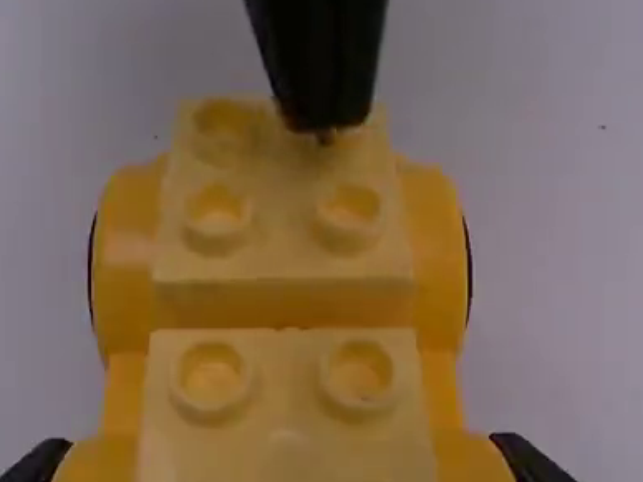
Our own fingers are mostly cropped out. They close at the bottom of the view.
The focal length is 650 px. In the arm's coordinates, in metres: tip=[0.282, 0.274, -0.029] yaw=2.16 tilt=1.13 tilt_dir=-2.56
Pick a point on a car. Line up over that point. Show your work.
Car: pixel (287, 471)
Spot straight below the gripper: (290, 474)
Gap right in the image ≈ -0.001 m
Gap up in the image ≈ -0.009 m
Image right, in the arm's axes = (cos(yaw), sin(yaw)) = (cos(2.16), sin(2.16)) = (-0.556, 0.831)
Image up, in the arm's axes = (-sin(yaw), cos(yaw)) = (-0.831, -0.556)
Move = gap right × image right + gap up × image up = -0.001 × (-0.556, 0.831) + (-0.009) × (-0.831, -0.556) = (0.008, 0.004) m
Goal = tip + move = (0.282, 0.274) + (0.008, 0.004) = (0.290, 0.278) m
Length of the move = √(0.008² + 0.004²) = 0.009 m
Lined up to begin with (within 0.02 m)? 0.009 < 0.02, so yes
